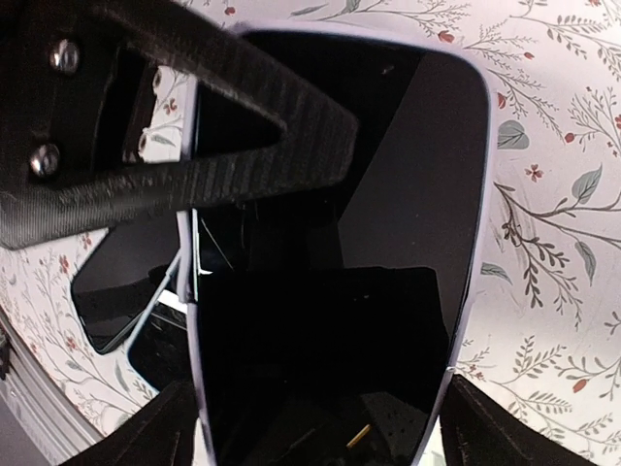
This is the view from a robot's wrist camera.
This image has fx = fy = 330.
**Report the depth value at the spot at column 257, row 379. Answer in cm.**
8.6 centimetres

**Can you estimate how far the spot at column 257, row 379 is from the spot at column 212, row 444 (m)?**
0.033 metres

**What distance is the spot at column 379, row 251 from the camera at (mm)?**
83 millimetres

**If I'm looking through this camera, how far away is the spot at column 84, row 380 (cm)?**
23.8 centimetres

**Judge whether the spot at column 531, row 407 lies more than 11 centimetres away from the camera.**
Yes

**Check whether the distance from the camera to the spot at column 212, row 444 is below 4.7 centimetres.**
No

